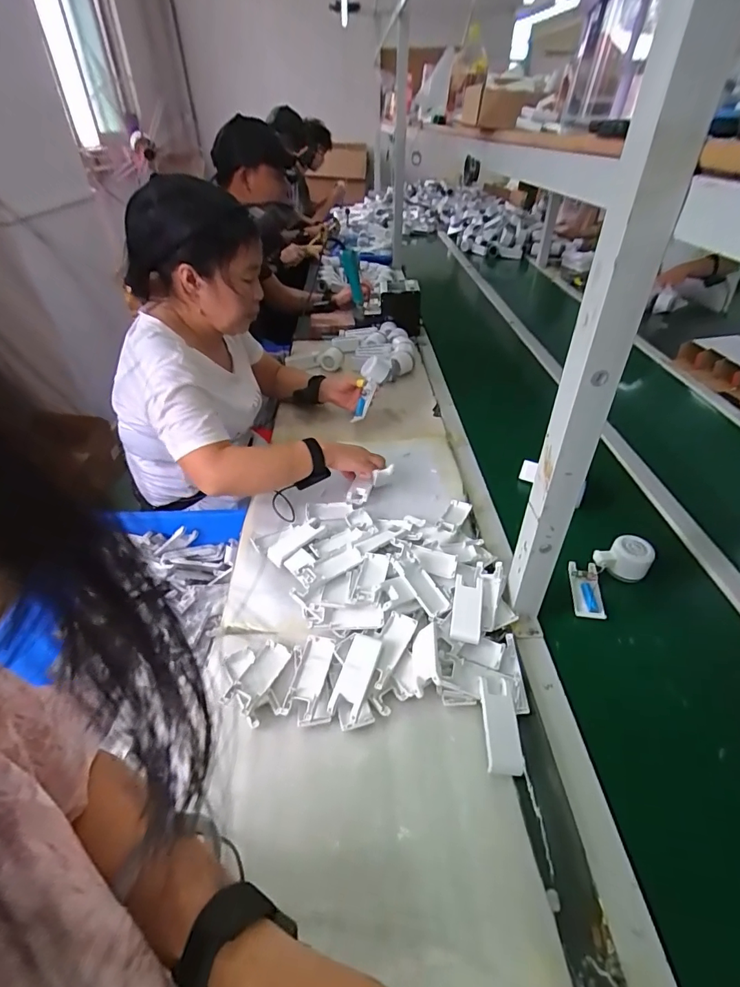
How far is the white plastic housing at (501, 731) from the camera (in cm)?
52.6
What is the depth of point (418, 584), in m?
0.648
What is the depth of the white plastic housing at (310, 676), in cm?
57.4
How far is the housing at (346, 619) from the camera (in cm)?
63.5
